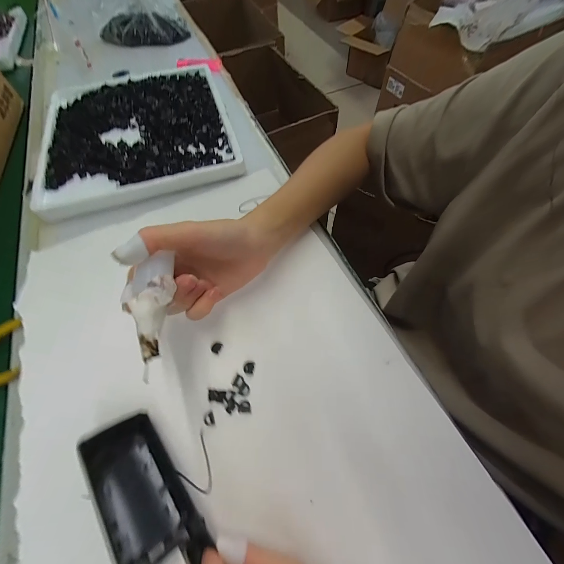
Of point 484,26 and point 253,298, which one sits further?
point 484,26

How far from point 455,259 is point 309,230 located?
0.142m

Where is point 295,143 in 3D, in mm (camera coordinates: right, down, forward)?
(27, -280, 541)

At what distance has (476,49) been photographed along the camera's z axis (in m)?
0.843

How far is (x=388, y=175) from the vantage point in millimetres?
290

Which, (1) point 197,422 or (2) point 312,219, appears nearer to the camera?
(1) point 197,422

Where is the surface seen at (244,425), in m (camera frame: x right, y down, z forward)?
(-0.029, 0.113, 0.212)

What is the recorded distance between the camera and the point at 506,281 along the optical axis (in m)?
0.210

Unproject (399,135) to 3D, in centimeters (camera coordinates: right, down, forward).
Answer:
(11.5, -14.3, 26.2)

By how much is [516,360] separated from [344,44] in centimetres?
177.9

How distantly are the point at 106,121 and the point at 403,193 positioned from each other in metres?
0.413

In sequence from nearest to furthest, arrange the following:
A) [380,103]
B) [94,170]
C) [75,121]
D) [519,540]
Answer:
[519,540] < [94,170] < [75,121] < [380,103]

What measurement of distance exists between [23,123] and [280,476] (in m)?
0.624

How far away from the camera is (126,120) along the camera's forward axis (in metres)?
0.384

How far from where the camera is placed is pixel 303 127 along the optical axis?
0.521 meters

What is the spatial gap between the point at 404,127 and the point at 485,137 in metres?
0.079

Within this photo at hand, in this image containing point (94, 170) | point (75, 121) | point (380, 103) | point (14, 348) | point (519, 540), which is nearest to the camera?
point (519, 540)

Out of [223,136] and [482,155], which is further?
[223,136]

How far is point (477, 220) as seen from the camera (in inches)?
8.77

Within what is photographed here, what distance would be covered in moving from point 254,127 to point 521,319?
0.396 meters

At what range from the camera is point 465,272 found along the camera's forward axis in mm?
245

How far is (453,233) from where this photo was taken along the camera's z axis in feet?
0.794

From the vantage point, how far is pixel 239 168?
33.6 cm
